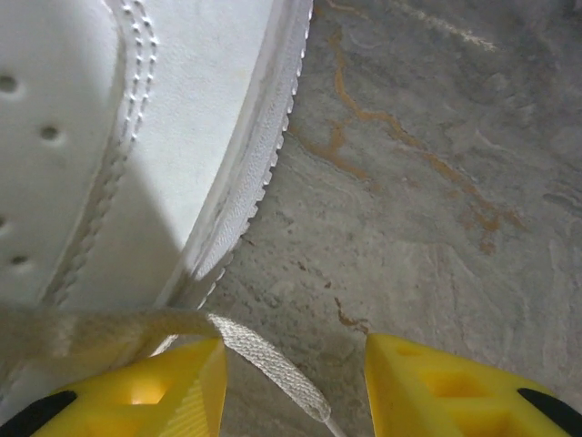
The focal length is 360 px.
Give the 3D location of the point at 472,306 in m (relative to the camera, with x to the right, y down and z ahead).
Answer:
(0.054, 0.026, 0.106)

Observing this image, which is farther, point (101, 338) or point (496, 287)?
point (496, 287)

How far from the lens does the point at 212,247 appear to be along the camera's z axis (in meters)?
0.092

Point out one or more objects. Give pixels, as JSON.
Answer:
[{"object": "woven lace strand", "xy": [109, 330]}]

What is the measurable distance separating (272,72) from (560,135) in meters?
0.083

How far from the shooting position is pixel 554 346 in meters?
0.108

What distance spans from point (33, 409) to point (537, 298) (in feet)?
0.418

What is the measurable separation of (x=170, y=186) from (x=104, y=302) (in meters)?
0.032

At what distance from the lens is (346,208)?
0.100m

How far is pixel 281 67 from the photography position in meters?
0.087

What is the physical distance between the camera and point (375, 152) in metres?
0.098

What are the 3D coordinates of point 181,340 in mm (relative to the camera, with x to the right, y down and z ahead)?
(-32, 35, 101)

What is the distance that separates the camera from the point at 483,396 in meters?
0.063

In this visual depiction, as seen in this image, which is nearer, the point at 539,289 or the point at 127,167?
the point at 127,167

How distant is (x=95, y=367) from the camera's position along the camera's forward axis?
77mm

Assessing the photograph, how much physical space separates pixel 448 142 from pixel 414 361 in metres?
0.060

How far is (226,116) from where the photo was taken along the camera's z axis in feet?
0.277
